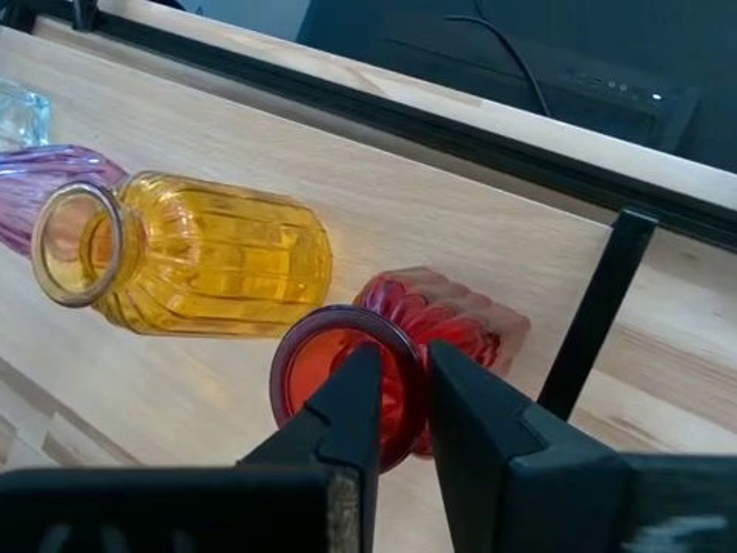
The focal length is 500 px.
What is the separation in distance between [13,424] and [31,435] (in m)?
0.030

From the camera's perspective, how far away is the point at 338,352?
0.349 feet

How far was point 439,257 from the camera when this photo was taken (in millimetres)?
213

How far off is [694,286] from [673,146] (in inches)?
16.12

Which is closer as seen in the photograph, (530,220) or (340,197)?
(530,220)

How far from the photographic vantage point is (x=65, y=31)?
50.5cm

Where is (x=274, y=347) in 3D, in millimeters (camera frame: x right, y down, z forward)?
(-45, 34, 237)

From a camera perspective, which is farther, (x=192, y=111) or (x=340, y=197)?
(x=192, y=111)

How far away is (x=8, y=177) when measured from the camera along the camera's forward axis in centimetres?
20.4

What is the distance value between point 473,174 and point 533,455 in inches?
12.41

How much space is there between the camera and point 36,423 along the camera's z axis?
1.622ft

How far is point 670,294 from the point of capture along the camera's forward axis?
311 mm

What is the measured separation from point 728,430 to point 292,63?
1.319 ft

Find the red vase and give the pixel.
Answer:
(446,314)

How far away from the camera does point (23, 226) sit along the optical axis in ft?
0.695

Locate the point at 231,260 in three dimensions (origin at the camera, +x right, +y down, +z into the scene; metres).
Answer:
(-0.046, -0.005, 0.165)

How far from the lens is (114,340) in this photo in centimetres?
27.3
